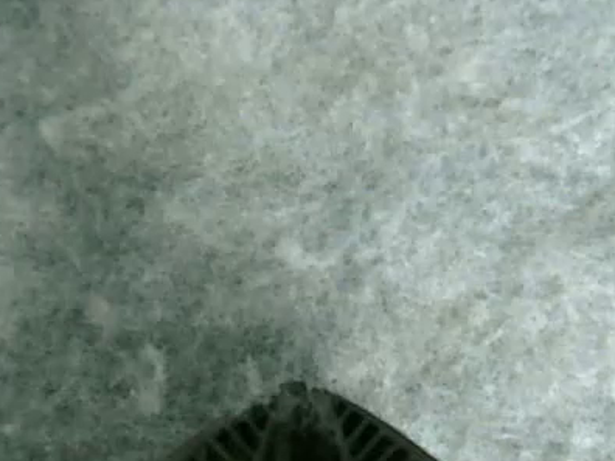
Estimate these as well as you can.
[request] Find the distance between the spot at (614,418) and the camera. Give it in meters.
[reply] 0.125 meters
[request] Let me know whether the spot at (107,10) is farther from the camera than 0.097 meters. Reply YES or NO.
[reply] YES
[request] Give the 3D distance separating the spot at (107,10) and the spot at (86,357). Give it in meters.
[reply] 0.072 meters
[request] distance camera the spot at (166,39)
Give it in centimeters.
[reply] 15.0 centimeters
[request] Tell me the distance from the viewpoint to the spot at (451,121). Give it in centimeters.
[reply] 13.9 centimeters
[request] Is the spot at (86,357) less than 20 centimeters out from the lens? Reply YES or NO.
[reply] YES
